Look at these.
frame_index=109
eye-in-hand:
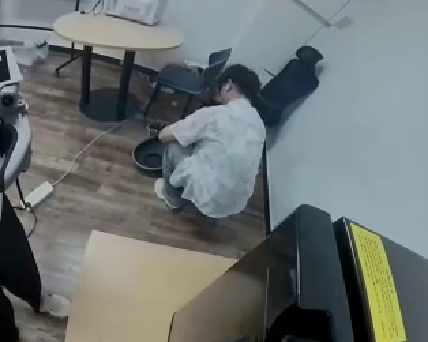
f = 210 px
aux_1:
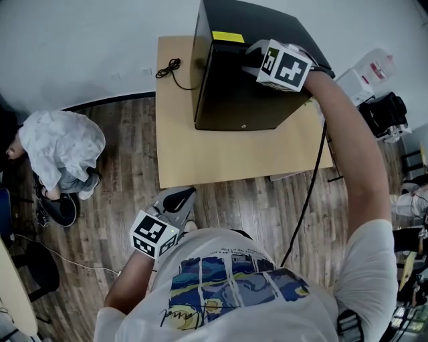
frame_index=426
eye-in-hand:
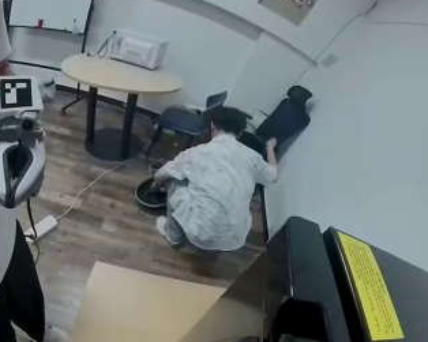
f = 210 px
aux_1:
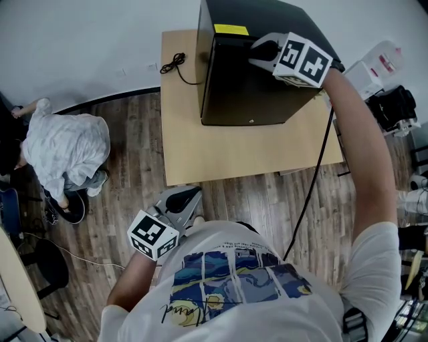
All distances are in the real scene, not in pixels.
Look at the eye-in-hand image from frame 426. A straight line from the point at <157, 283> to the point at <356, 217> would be 100.1 cm long.
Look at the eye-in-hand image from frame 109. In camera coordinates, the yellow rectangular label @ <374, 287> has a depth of 8.3 cm.
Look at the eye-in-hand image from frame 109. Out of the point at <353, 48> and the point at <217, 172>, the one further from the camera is the point at <353, 48>.
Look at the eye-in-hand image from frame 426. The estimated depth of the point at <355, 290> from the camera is 9.0 cm.
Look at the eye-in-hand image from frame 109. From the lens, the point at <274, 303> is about 9.0 cm away.
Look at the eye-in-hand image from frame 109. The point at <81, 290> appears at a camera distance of 41.6 cm.
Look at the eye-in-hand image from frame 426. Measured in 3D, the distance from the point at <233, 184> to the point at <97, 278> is 80.9 cm.
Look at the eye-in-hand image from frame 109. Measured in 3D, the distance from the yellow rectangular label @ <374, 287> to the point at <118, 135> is 197.6 cm.
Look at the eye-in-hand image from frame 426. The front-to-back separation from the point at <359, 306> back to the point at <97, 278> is 39.3 cm.
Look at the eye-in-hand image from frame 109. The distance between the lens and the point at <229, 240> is 149.6 cm.
